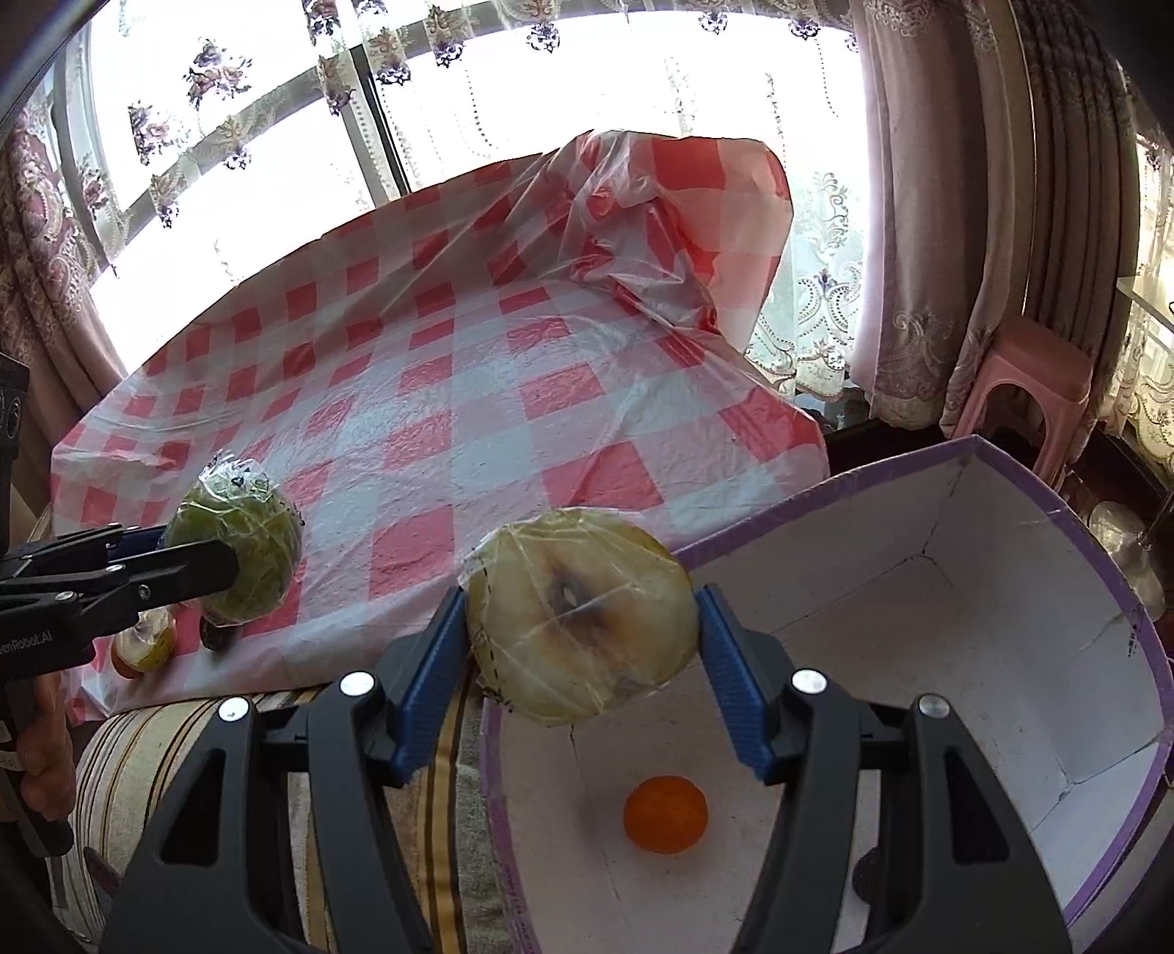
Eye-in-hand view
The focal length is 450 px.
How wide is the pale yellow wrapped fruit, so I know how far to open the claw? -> Close to 2.4 inches.
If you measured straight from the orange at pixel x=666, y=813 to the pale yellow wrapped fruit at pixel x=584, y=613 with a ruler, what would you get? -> approx 5.8 inches
